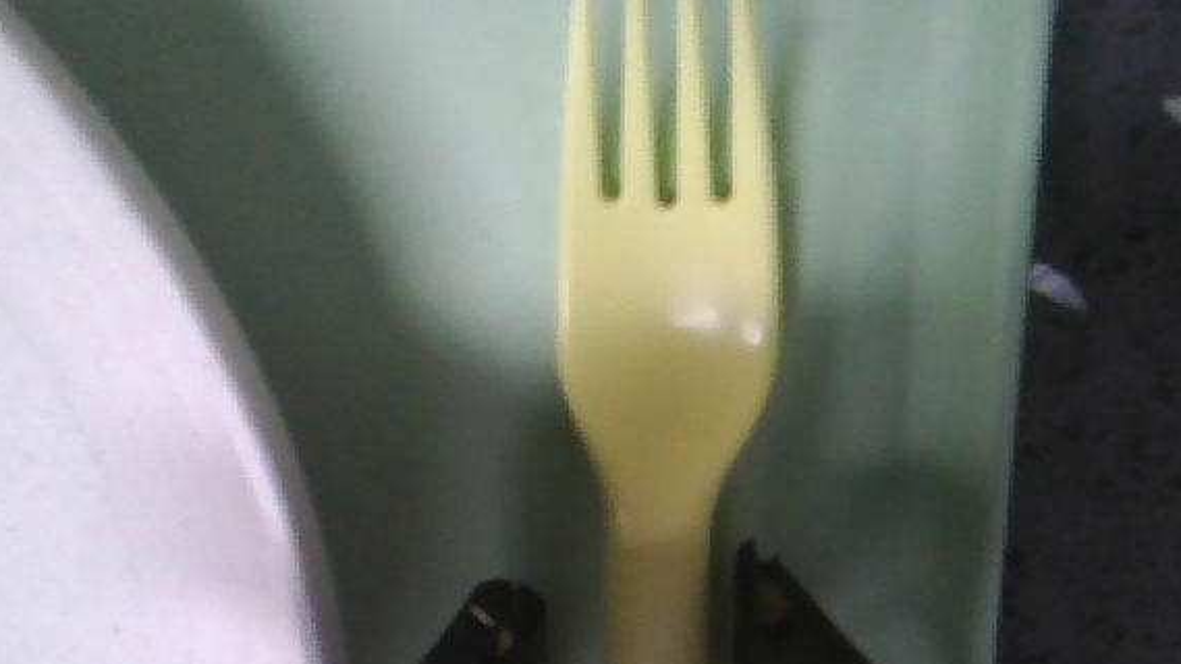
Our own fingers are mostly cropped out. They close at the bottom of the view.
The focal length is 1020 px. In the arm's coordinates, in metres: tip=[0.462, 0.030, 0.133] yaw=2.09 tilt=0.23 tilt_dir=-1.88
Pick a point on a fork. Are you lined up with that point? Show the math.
Fork: at (665, 281)
Where the gripper would land: (640, 652)
Error right in the picture ~ 0.003 m
Error up in the picture ~ 0.041 m
Picture right, in the arm's axes = (cos(yaw), sin(yaw)) = (cos(2.09), sin(2.09)) = (-0.496, 0.868)
Picture up, in the arm's axes = (-sin(yaw), cos(yaw)) = (-0.868, -0.496)
Move = error right * picture right + error up * picture up = 0.003 * (-0.496, 0.868) + 0.041 * (-0.868, -0.496) = (-0.037, -0.018) m
Goal = tip + move = (0.462, 0.030) + (-0.037, -0.018) = (0.425, 0.012) m
Distance to move = sqrt((-0.037)**2 + (-0.018)**2) = 0.041 m
Lined up (within 0.02 m)? 0.041 >= 0.02, so no
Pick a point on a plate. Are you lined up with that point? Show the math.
Plate: at (144, 629)
Where the gripper would land: (640, 652)
Error right in the picture ~ -0.068 m
Error up in the picture ~ -0.005 m (measured in the arm's xy plane; from this camera angle, the point appears above the landing spot)
Picture right, in the arm's axes = (cos(yaw), sin(yaw)) = (cos(2.09), sin(2.09)) = (-0.496, 0.868)
Picture up, in the arm's axes = (-sin(yaw), cos(yaw)) = (-0.868, -0.496)
Move = error right * picture right + error up * picture up = -0.068 * (-0.496, 0.868) + (-0.005) * (-0.868, -0.496) = (0.038, -0.057) m
Goal = tip + move = (0.462, 0.030) + (0.038, -0.057) = (0.500, -0.027) m
Distance to move = sqrt(0.038**2 + (-0.057)**2) = 0.069 m
Lined up (within 0.02 m)? 0.069 >= 0.02, so no
